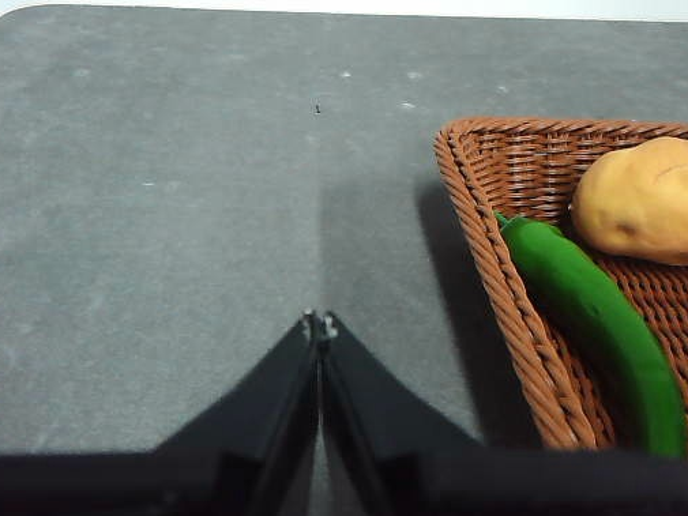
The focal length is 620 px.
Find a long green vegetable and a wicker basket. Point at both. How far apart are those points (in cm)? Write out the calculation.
Long green vegetable: pixel (596, 316), depth ≈ 25.7 cm
Wicker basket: pixel (487, 208), depth ≈ 27.6 cm
Offset across the image ≈ 6.0 cm
Depth offset = 27.6 - 25.7 = 1.9 cm
Straight-line distance = √(offset across the image² + depth offset²) = √(6.0² + 1.9²) = 6.3 cm
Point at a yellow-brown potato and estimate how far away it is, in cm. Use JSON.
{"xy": [664, 200], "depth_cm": 29.6}
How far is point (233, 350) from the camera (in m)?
0.285
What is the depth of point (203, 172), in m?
0.417
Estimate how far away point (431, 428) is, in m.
0.084
